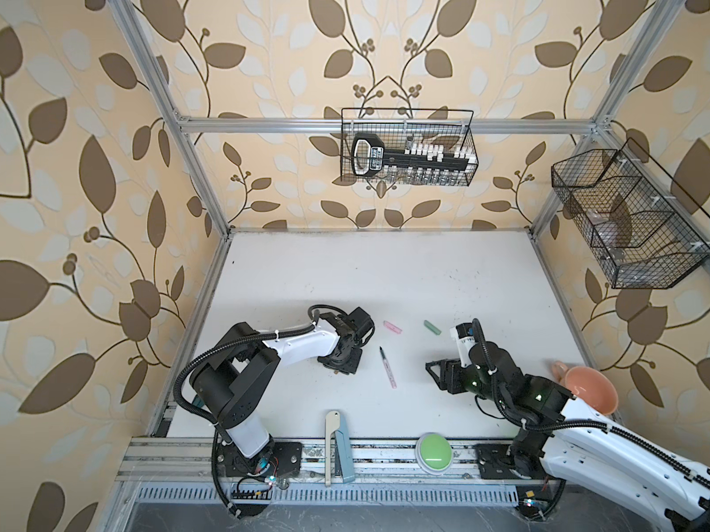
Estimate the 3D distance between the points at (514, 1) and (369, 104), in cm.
39.0
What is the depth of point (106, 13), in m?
0.711
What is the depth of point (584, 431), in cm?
50.5
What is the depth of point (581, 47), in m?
0.794
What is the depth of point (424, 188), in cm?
112.7
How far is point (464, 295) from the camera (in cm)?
105.4
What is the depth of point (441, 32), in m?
0.770
